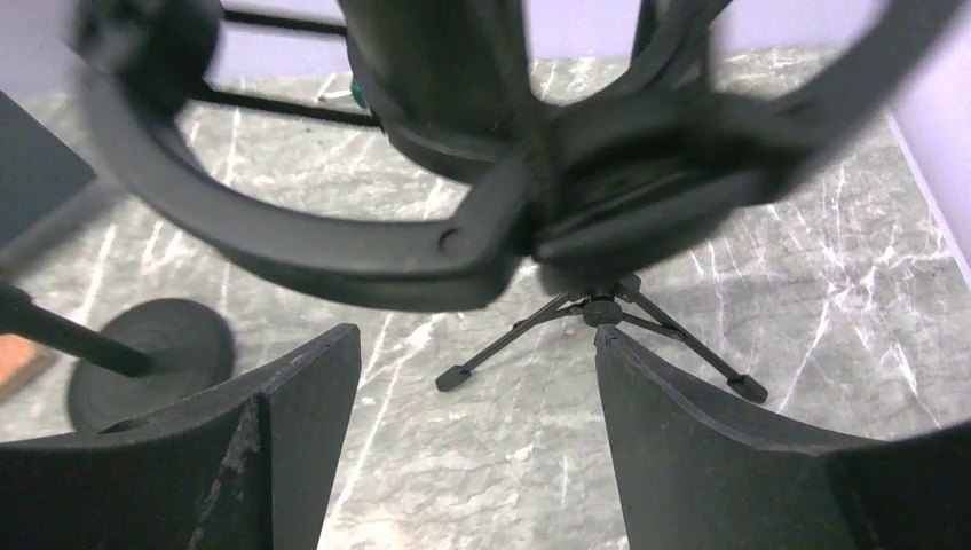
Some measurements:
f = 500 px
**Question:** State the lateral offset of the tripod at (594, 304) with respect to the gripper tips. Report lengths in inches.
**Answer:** right 2.5 inches

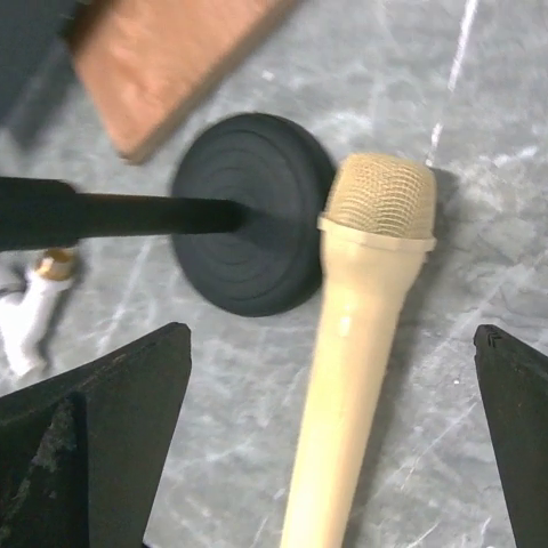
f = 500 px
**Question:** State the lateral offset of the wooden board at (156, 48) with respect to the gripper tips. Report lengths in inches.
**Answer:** left 4.1 inches

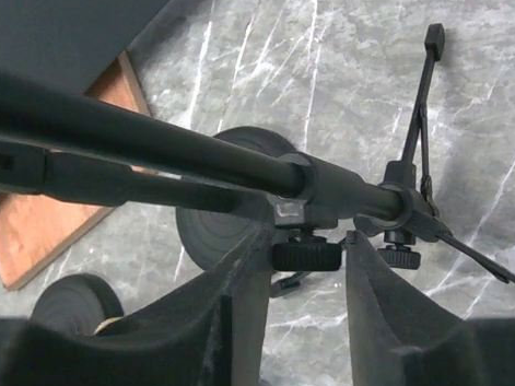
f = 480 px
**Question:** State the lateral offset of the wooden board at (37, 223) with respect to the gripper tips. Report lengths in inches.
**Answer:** left 10.1 inches

